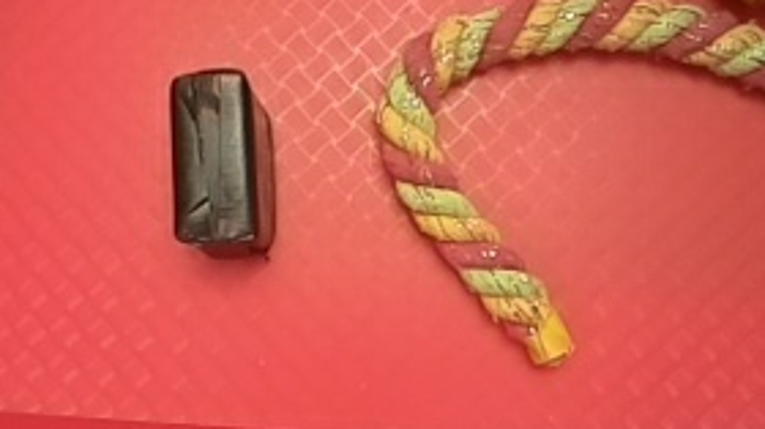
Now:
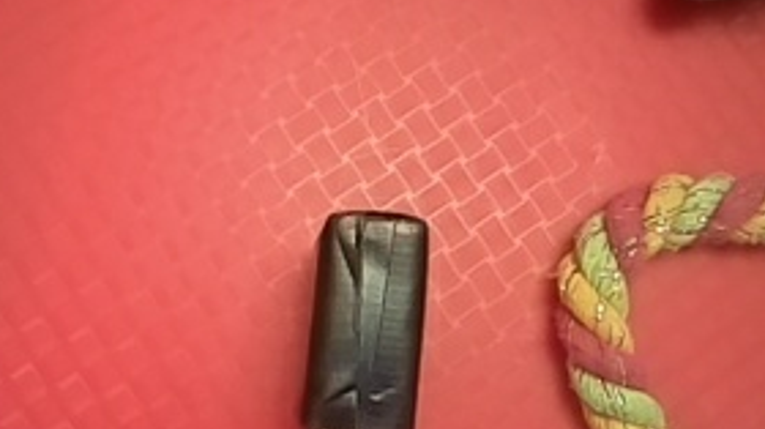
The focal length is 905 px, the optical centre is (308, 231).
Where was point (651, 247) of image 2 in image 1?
[443, 74]
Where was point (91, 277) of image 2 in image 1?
[33, 168]
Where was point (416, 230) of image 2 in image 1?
[237, 79]
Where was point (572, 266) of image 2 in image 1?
[385, 101]
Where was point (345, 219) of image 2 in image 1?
[183, 80]
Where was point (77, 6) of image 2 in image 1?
out of view
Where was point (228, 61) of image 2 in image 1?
out of view
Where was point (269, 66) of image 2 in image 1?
out of view
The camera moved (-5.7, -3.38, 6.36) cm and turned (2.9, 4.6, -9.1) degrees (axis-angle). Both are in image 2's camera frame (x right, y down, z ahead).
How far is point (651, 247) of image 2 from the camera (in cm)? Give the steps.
In image 1: (443, 74)
Lens distortion: small
With the camera's turn undone = (443, 74) rotated by (-2.9, -4.6, 9.1) degrees = (388, 139)
Disparity in x = 388 - 651 = -263 px
Pixels from centre = 388 - 308 = 80 px
Depth = (focal length · move right - pixels from centre · move ahead) / disparity = (905 · (-5.7) - 80 · 6.36) / (-263) = (-5158.5 - 508.8) / (-263) = -5667.3 / (-263) = 21.5 cm
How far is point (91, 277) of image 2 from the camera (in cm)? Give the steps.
In image 1: (33, 168)
Lens distortion: small
With the camera's turn undone = (33, 168) rotated by (-2.9, -4.6, 9.1) degrees = (-37, 163)
Disparity in x = -37 - 91 = -128 px
Pixels from centre = -37 - 308 = -345 px
Depth = (focal length · move right - pixels from centre · move ahead) / disparity = (905 · (-5.7) - (-345) · 6.36) / (-128) = (-5158.5 - (-2194.2)) / (-128) = -2964.3 / (-128) = 23.2 cm
